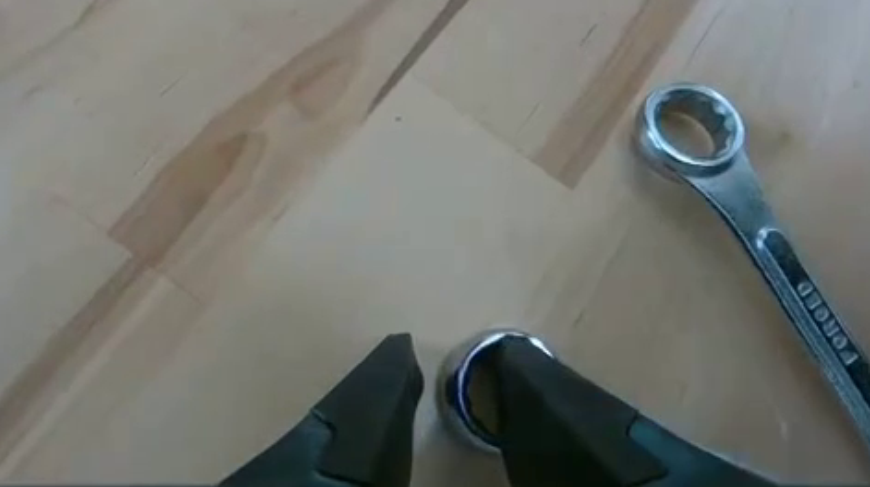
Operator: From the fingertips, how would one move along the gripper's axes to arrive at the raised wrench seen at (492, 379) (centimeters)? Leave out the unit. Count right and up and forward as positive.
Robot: [0.6, -0.1, -0.5]
